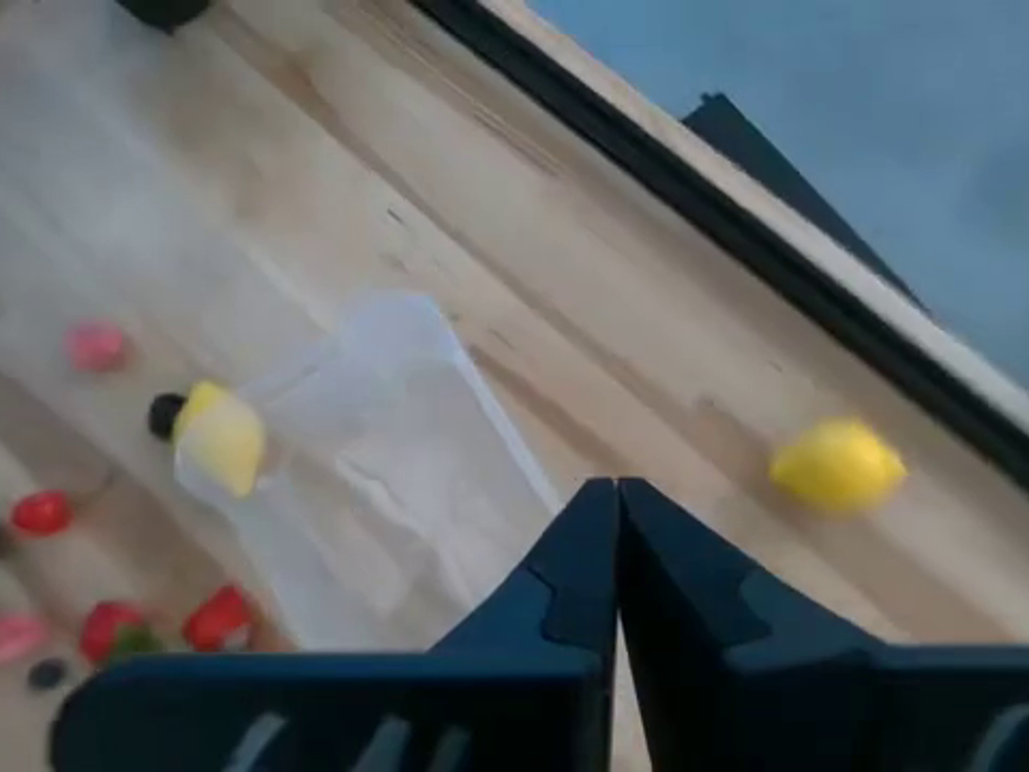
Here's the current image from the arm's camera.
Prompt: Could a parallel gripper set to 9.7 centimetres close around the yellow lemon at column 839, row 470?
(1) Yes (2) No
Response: (1) Yes

